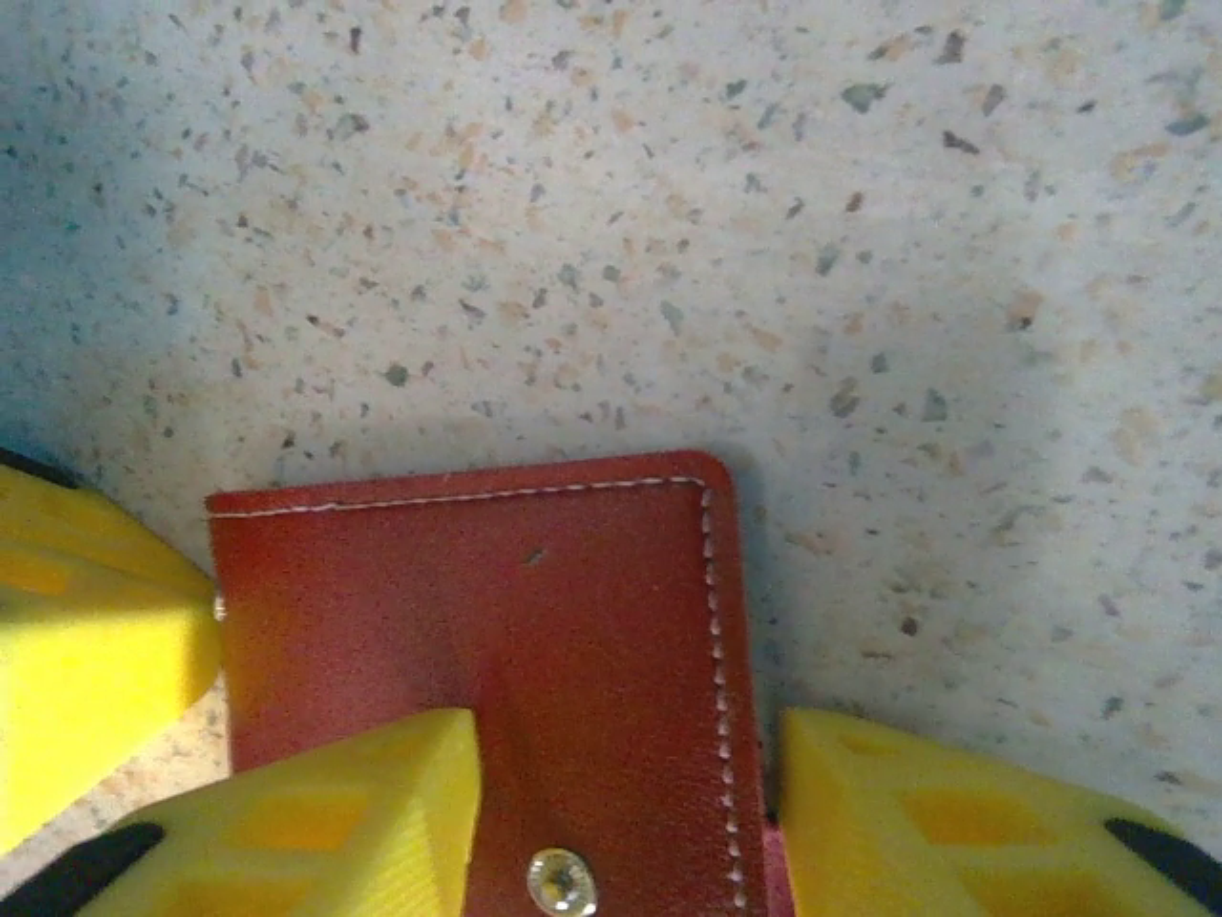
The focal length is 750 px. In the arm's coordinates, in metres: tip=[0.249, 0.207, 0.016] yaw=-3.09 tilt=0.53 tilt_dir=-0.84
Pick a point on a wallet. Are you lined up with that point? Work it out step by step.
Wallet: pixel (558, 600)
Where the gripper would land: (624, 743)
Gap right in the picture ≈ -0.008 m
Gap up in the picture ≈ 0.018 m
Picture right, in the arm's axes = (cos(yaw), sin(yaw)) = (cos(-3.09), sin(-3.09)) = (-0.999, -0.052)
Picture up, in the arm's axes = (-sin(yaw), cos(yaw)) = (0.052, -0.999)
Move = gap right × picture right + gap up × picture up = -0.008 × (-0.999, -0.052) + 0.018 × (0.052, -0.999) = (0.009, -0.018) m
Target = tip + move = (0.249, 0.207) + (0.009, -0.018) = (0.258, 0.189) m
Length of the move = √(0.009² + (-0.018)²) = 0.02012 m
Lined up (within 0.02 m)? 0.02012 ≥ 0.02, so no
